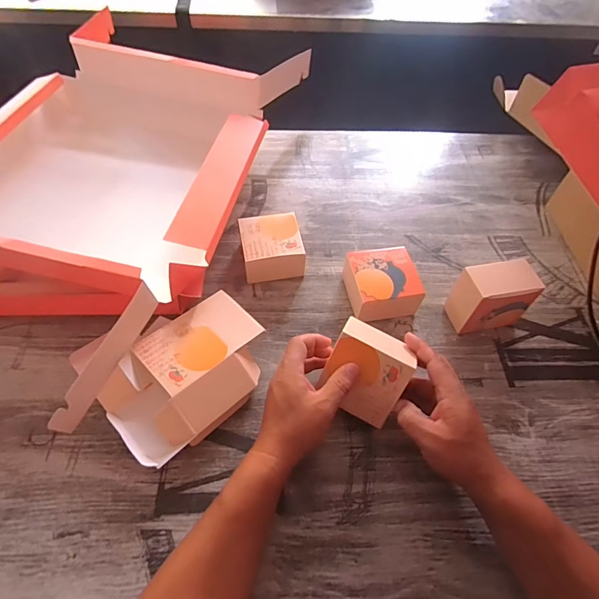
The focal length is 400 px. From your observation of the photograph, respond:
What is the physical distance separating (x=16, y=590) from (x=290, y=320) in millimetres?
395

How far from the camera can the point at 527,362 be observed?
52.5cm

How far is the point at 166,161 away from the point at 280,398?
0.472 meters

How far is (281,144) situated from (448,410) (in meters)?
0.612

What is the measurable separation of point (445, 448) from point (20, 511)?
1.423 ft

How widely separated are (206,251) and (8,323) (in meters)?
0.296

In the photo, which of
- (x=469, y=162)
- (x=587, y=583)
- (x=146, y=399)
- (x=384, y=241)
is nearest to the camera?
(x=587, y=583)

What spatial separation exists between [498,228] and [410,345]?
35.5 cm

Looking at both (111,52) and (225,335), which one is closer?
(225,335)

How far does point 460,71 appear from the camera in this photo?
1.188m

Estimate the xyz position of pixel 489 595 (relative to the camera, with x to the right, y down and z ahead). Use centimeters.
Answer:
(18.3, 28.6, 38.2)

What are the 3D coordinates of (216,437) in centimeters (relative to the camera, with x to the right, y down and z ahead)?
(-9.6, 16.1, 46.2)

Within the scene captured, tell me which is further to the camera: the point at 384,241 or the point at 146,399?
the point at 384,241

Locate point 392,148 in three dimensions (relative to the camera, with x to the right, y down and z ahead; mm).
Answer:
(183, -299, 782)

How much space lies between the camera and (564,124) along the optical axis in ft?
1.752

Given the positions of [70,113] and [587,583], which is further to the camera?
[70,113]

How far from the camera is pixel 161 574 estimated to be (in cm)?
33.0

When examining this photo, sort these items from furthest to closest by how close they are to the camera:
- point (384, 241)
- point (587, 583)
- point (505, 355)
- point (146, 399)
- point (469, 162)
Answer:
point (469, 162)
point (384, 241)
point (505, 355)
point (146, 399)
point (587, 583)

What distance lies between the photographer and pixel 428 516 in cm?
41.9

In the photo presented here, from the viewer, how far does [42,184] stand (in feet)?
1.993

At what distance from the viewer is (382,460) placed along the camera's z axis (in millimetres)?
449

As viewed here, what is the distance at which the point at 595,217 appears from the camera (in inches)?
21.33

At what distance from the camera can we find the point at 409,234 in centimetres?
65.4
